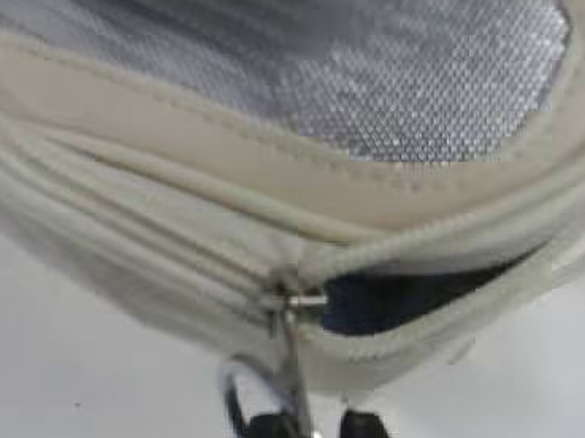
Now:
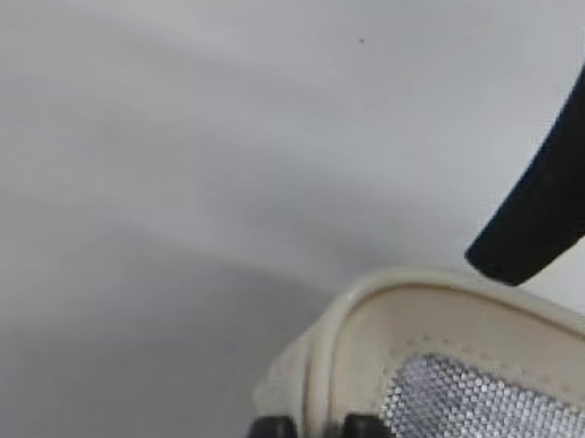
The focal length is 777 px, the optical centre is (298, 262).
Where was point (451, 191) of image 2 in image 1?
out of view
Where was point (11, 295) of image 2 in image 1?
out of view
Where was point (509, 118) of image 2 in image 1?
out of view
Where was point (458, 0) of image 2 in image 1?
out of view
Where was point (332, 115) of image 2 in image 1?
out of view
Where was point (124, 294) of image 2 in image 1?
out of view
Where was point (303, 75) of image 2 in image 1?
out of view
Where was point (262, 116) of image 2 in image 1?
out of view
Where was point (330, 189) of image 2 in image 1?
out of view
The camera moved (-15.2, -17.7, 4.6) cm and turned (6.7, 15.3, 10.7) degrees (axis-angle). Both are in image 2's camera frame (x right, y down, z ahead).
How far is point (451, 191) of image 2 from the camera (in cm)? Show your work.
In image 1: out of view, so can't triangulate
Depth ≈ 31.6 cm
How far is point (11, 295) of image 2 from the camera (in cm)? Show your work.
In image 1: out of view, so can't triangulate
Depth ≈ 28.0 cm
